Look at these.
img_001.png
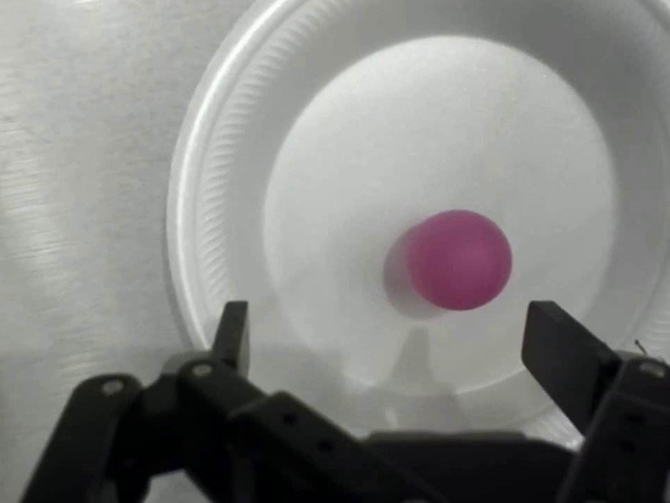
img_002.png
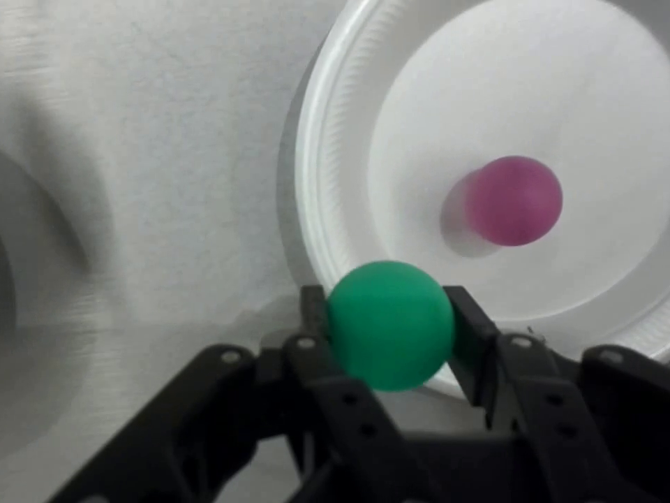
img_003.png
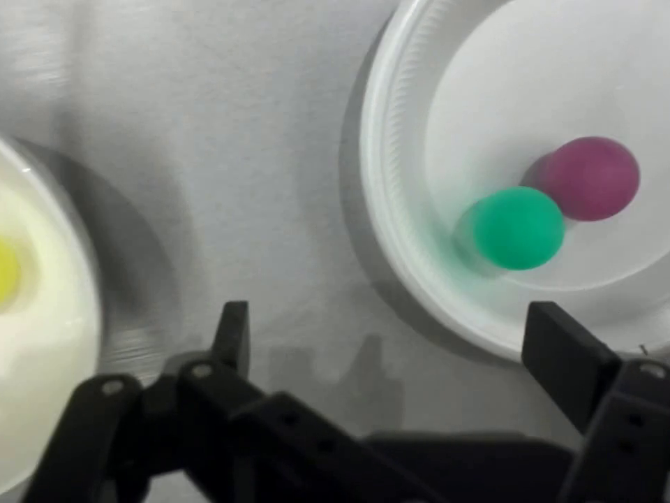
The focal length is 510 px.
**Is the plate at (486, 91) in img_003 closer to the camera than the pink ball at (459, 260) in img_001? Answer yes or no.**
no

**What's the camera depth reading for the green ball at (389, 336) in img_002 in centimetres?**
about 14.3 cm

